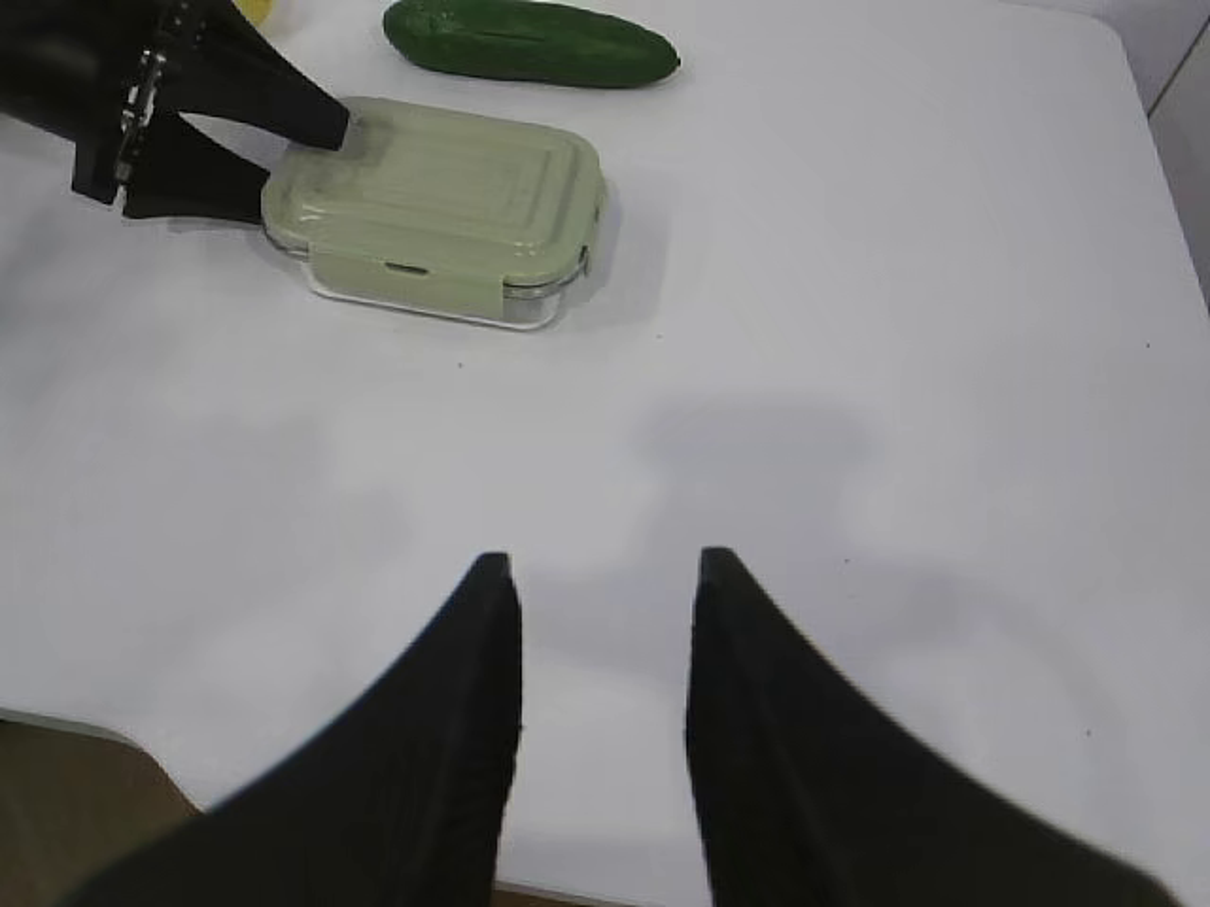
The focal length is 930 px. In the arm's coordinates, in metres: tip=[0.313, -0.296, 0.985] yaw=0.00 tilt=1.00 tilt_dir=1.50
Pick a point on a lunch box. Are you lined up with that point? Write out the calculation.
Lunch box: at (445, 210)
Going straight down, the gripper lands at: (524, 860)
Offset right in the image ~ -0.044 m
Offset up in the image ~ 0.261 m
Image right, in the arm's axes = (cos(yaw), sin(yaw)) = (cos(0.00), sin(0.00)) = (1.000, 0.000)
Image up, in the arm's axes = (-sin(yaw), cos(yaw)) = (0.000, 1.000)
Move = offset right * image right + offset up * image up = -0.044 * (1.000, 0.000) + 0.261 * (0.000, 1.000) = (-0.044, 0.261) m
New position = tip + move = (0.313, -0.296) + (-0.044, 0.261) = (0.269, -0.035) m
Distance to move = sqrt((-0.044)**2 + 0.261**2) = 0.265 m
Lined up (within 0.02 m)? 0.265 >= 0.02, so no
